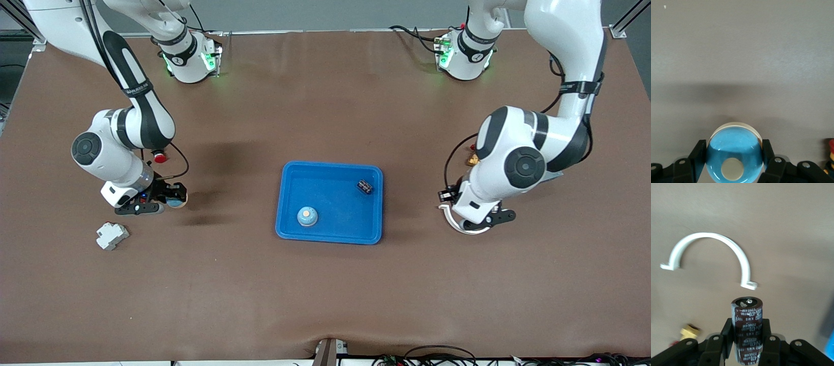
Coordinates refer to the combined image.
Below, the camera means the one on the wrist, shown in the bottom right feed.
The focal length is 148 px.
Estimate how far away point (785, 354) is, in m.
0.107
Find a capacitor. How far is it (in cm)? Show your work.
Position in the image: (747, 329)
Edges: (734, 331), (762, 330)
Size in pixels = √((762 − 734)² + (331 − 330)²) = 28 px
Physical size ≈ 2.6 cm
Distance = focal length × physical size / size in pixels = 148 × 2.6 / 28 = 13.7 cm
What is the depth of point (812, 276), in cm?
30.9
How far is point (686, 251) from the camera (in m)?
0.312
